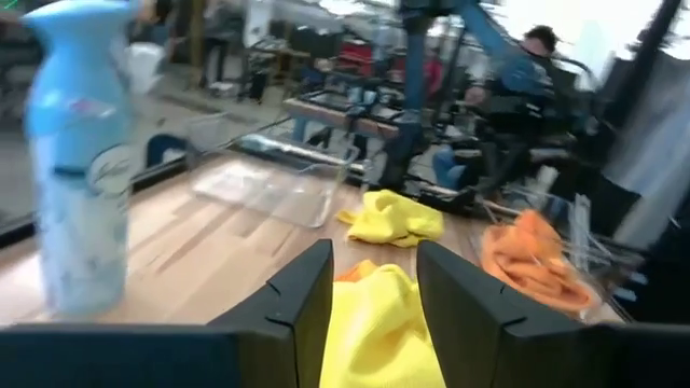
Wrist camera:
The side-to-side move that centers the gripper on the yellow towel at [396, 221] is 0.064 m to the right.
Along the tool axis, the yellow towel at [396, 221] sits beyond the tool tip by 0.403 m.
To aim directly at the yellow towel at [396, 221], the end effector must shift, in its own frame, down.
